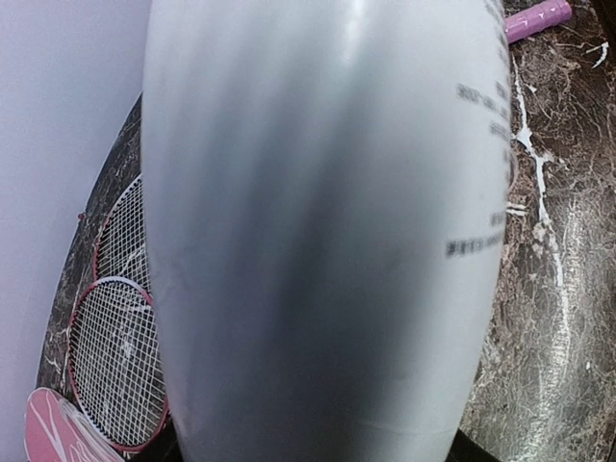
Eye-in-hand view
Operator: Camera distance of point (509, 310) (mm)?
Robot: About 191 millimetres.
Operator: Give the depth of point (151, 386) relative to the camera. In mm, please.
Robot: About 296 millimetres.
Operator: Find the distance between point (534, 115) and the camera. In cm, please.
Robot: About 22.1 centimetres.
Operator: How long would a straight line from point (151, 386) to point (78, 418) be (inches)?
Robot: About 6.0 inches.
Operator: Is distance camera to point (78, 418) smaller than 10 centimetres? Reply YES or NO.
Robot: NO.
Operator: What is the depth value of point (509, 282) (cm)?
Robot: About 19.7 centimetres.
